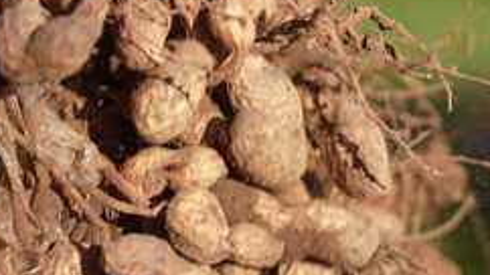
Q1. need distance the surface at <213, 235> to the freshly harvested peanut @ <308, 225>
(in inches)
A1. 1.0in.

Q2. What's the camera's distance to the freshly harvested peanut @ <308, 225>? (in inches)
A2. 16.5in.

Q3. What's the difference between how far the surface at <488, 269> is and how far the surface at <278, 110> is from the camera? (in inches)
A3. 4.7in.

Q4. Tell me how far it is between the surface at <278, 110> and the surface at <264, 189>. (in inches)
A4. 0.7in.

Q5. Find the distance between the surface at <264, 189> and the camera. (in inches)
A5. 16.5in.

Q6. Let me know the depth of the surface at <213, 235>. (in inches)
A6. 15.8in.

